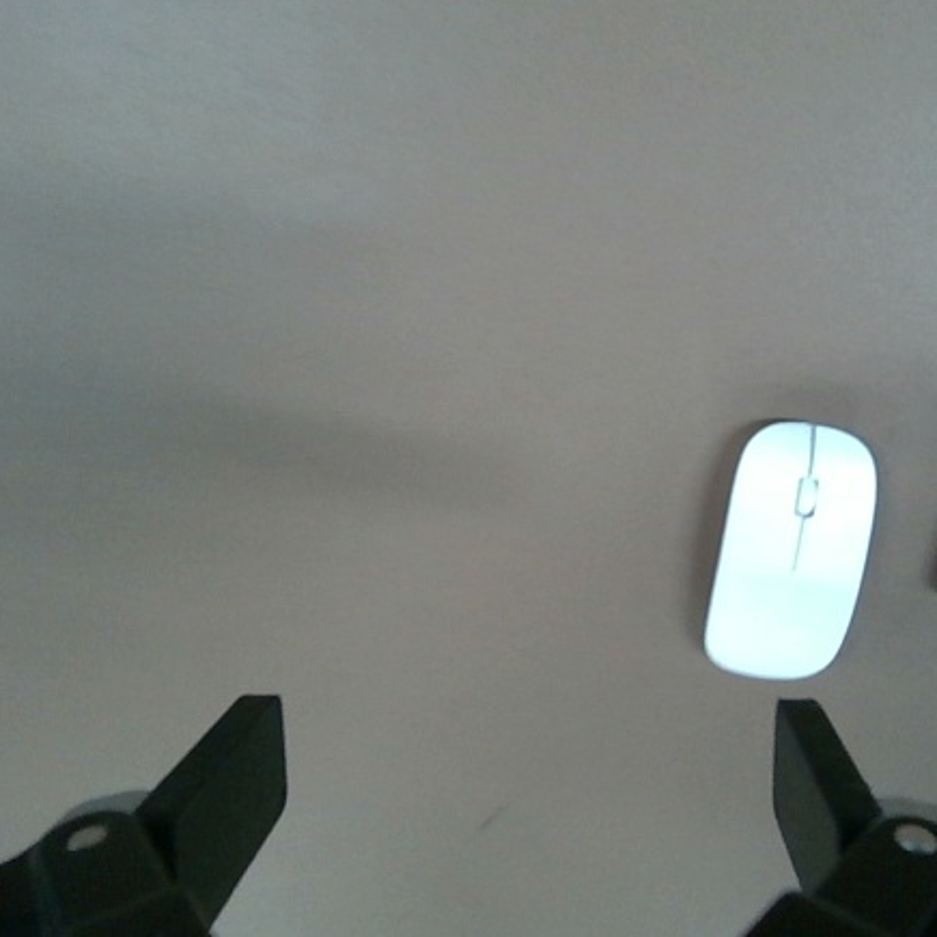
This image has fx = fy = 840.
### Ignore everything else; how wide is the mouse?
2 inches

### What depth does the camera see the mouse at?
13 inches

